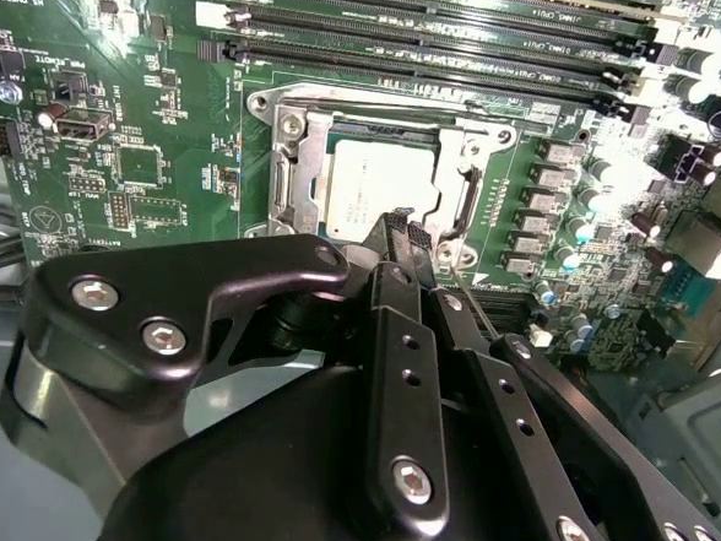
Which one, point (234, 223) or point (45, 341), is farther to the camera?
point (234, 223)

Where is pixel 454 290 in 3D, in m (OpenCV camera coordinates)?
(0.044, 0.009, 0.228)

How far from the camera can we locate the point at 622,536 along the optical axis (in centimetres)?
8.4

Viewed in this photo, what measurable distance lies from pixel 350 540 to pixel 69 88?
0.171m

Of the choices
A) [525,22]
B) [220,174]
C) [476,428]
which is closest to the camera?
[476,428]

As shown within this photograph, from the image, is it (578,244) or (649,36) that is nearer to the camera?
(649,36)

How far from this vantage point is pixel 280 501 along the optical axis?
0.205 ft

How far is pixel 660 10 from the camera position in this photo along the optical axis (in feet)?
0.504

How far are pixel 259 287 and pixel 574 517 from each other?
0.066 metres

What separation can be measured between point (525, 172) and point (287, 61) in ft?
0.338

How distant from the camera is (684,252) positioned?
210mm

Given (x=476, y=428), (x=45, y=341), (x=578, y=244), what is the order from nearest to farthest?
(x=45, y=341) < (x=476, y=428) < (x=578, y=244)

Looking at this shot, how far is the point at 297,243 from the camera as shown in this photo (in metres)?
0.113

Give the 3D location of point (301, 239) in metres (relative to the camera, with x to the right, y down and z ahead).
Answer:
(-0.014, -0.007, 0.115)

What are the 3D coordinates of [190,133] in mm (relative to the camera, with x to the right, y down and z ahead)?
(-64, -52, 181)

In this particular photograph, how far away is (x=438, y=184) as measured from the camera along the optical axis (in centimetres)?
19.0

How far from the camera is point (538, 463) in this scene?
0.079 meters

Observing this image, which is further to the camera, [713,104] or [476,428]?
[713,104]

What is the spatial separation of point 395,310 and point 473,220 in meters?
0.116

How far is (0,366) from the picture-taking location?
0.686 ft

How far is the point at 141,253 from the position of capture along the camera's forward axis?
0.085 meters

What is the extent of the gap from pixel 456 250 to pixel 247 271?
0.435ft

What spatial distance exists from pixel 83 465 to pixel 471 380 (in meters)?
0.069
